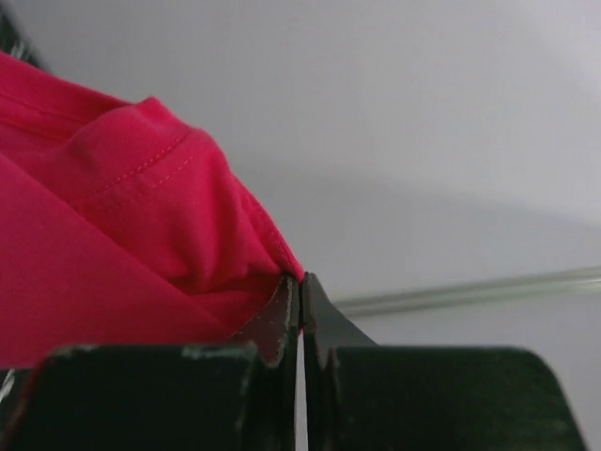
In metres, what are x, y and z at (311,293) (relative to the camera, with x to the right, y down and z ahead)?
(0.002, 0.020, 0.114)

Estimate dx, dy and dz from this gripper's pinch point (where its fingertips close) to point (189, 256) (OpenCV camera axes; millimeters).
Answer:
(-45, -9, 1)

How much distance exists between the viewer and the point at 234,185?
15.5 cm

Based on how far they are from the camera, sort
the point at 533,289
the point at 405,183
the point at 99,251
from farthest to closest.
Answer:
1. the point at 533,289
2. the point at 405,183
3. the point at 99,251

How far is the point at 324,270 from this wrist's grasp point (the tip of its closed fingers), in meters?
0.51

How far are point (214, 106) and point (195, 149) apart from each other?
1.301 ft

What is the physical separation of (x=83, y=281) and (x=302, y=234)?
1.598 ft

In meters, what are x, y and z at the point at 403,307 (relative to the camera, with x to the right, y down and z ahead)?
(0.180, 0.142, 0.667)

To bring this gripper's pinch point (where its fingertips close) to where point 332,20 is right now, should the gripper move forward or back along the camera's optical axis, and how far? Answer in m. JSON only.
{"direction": "forward", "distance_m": 0.289}

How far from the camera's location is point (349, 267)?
25.42 inches

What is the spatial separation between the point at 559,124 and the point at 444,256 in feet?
0.81

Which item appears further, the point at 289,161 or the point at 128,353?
the point at 289,161

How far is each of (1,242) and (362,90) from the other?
1.428 feet

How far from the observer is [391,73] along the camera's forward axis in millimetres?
465

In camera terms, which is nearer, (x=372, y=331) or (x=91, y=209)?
(x=91, y=209)

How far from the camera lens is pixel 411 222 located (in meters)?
0.58

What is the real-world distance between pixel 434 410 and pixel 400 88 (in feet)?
1.64

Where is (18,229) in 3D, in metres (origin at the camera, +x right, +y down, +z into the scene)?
(-0.108, 0.000, 0.137)

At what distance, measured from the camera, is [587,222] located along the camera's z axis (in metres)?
0.55

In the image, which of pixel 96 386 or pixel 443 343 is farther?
pixel 443 343

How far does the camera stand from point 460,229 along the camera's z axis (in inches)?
22.72

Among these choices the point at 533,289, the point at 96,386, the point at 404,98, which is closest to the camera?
the point at 96,386

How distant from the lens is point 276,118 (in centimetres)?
51.5

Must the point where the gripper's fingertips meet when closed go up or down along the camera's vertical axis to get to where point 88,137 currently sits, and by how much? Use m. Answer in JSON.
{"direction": "up", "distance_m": 0.057}

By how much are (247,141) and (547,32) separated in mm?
396

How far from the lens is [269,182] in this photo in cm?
57.3

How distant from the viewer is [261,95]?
0.50 metres
